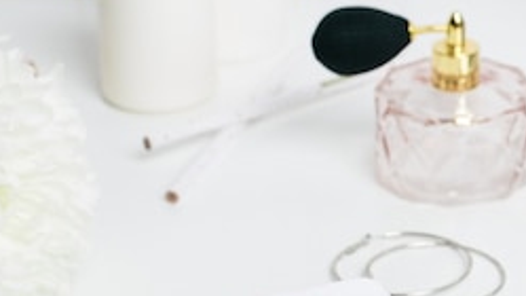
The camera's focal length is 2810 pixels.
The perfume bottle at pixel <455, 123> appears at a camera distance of 1.30 m.
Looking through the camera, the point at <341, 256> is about 1.25 m away.
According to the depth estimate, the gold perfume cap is 1.30 m from the camera.
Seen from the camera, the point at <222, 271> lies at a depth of 1.23 m.
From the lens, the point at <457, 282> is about 1.23 m away.
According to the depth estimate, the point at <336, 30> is 1.29 m from the camera.
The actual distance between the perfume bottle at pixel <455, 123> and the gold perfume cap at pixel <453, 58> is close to 0.03 m.
